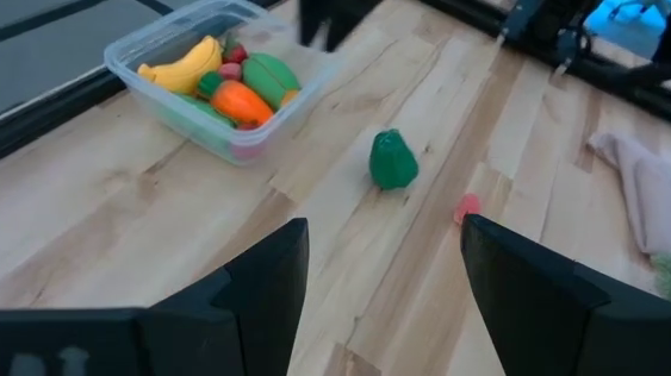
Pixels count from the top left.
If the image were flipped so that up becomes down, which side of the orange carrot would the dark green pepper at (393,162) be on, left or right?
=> right
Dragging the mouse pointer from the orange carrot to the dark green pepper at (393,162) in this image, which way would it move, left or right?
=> right
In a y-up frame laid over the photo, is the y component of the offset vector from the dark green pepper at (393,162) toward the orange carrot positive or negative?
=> positive
